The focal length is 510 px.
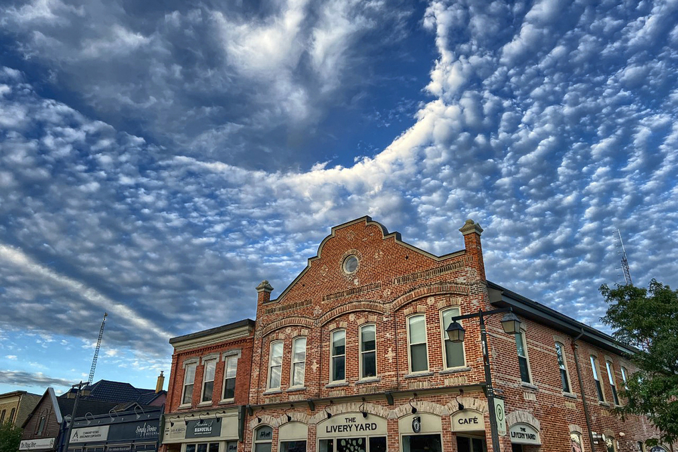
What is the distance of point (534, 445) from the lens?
17234 millimetres

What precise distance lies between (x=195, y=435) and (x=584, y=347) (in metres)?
18.6

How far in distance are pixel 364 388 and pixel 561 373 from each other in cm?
788

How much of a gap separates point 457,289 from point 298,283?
8.31m

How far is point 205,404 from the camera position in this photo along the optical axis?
25.2 metres

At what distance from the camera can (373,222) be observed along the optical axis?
2136 centimetres

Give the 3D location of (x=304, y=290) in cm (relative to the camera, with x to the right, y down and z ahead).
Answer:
(-155, 292, 2302)

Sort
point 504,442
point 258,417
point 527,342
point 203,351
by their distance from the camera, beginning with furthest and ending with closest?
point 203,351, point 258,417, point 527,342, point 504,442

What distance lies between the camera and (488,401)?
12.7 m

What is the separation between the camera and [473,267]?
1750 cm

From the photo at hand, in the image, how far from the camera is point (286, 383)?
72.1 ft

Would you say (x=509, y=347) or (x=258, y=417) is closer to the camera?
(x=509, y=347)

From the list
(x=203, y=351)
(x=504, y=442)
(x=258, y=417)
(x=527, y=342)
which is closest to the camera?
(x=504, y=442)

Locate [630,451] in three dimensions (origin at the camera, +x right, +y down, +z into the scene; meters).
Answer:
(12.88, 9.96, 22.38)

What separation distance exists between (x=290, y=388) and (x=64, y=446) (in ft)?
71.0

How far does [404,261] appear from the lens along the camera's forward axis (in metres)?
19.6

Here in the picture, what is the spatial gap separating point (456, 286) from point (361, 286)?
4.37 meters

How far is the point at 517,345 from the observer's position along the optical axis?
18.3 metres

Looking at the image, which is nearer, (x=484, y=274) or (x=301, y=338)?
(x=484, y=274)

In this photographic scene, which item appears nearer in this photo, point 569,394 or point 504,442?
point 504,442

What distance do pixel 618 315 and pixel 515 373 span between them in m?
5.07

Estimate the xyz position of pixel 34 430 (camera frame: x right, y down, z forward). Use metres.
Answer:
(-24.58, 16.48, 40.91)

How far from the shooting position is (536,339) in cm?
1917
